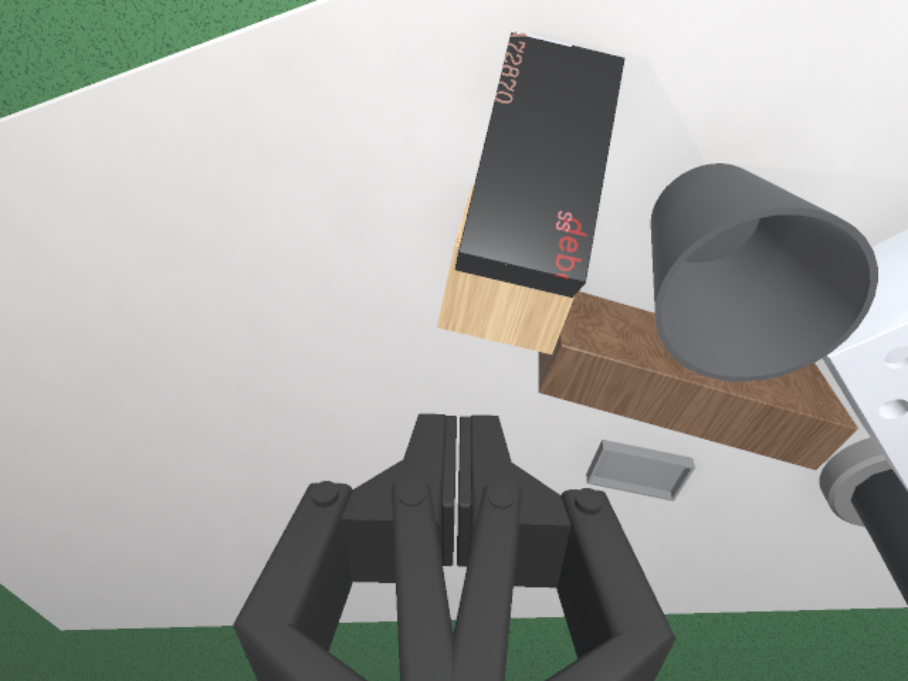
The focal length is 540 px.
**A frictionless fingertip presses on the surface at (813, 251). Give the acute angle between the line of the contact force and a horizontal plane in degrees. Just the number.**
8

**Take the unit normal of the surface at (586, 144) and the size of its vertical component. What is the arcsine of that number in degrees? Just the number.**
40

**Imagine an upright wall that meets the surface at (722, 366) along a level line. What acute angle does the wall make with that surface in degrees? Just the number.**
9

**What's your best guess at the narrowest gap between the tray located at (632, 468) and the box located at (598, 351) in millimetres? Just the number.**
78

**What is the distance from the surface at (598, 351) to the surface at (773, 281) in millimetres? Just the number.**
101

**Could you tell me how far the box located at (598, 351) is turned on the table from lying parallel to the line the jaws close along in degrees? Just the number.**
13

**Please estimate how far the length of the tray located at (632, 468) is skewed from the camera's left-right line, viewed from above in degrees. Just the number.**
9

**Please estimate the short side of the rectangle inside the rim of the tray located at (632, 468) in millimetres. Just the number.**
39

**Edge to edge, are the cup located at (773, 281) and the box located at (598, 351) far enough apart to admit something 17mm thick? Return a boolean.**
True

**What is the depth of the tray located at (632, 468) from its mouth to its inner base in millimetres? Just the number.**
8

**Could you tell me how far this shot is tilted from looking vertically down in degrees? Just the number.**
36

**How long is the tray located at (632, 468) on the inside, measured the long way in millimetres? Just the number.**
70

